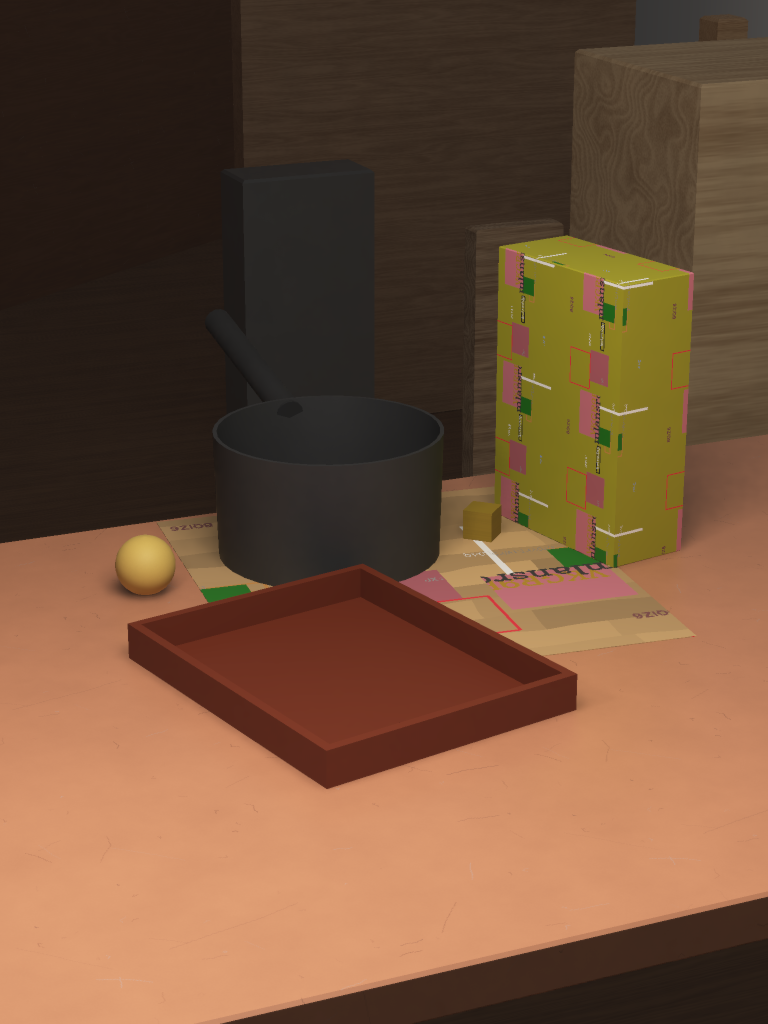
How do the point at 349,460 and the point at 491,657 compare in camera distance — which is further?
the point at 349,460

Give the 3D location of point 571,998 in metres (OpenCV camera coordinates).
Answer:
(0.213, 0.554, 2.555)

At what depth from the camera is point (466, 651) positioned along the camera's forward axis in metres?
1.488

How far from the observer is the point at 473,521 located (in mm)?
1694

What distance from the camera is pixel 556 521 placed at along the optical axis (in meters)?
1.690

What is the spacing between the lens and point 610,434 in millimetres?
1616

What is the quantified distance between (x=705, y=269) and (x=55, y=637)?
4.470ft

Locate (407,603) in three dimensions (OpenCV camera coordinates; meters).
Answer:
(0.016, 0.063, 1.535)

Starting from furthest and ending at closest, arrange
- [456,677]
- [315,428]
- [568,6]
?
[568,6], [315,428], [456,677]

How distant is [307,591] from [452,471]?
276.3cm

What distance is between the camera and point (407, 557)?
5.305 feet

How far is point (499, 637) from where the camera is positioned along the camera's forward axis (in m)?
1.459

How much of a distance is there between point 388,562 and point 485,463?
1717 mm

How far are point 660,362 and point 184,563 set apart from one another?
377 millimetres

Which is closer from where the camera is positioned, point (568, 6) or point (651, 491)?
point (651, 491)

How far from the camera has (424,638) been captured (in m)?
1.513

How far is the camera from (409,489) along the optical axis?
1599 millimetres
